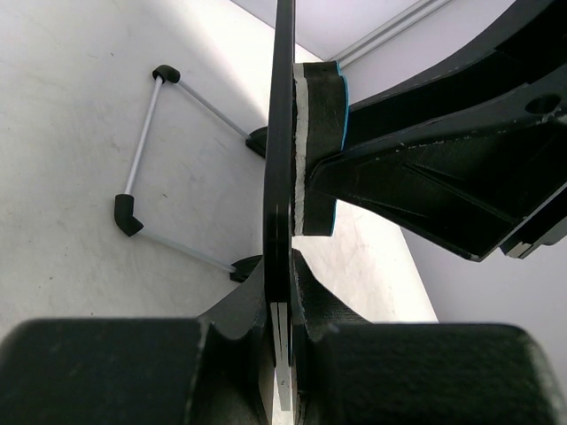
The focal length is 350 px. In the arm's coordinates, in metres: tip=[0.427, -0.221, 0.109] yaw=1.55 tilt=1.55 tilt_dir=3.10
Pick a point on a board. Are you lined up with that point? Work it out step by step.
Board: pixel (282, 133)
Going straight down, the gripper lands at: (143, 314)
Gap right in the image ≈ -0.056 m (measured in the arm's xy plane; from this camera angle, the point appears right of the landing spot)
Gap up in the image ≈ -0.006 m (measured in the arm's xy plane; from this camera angle, the point appears above the landing spot)
Image right, in the arm's axes = (cos(yaw), sin(yaw)) = (cos(1.55), sin(1.55)) = (0.021, 1.000)
Image up, in the arm's axes = (-sin(yaw), cos(yaw)) = (-1.000, 0.021)
Move = gap right × image right + gap up × image up = -0.056 × (0.021, 1.000) + (-0.006) × (-1.000, 0.021) = (0.005, -0.056) m
New position = tip + move = (0.427, -0.221) + (0.005, -0.056) = (0.432, -0.277) m
Distance to move = √(0.005² + (-0.056)²) = 0.056 m
Lined up (within 0.02 m)? 0.056 ≥ 0.02, so no
